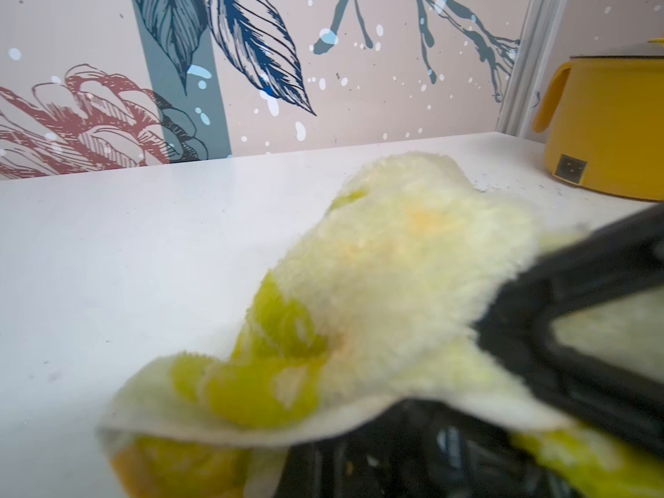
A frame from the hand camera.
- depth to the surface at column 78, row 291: 7in
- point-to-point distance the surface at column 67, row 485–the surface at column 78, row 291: 5in
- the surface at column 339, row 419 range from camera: 3in
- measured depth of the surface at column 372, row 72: 19in
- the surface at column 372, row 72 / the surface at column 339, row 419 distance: 21in
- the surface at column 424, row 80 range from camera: 21in
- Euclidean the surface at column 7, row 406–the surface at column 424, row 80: 24in
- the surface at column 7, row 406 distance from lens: 5in
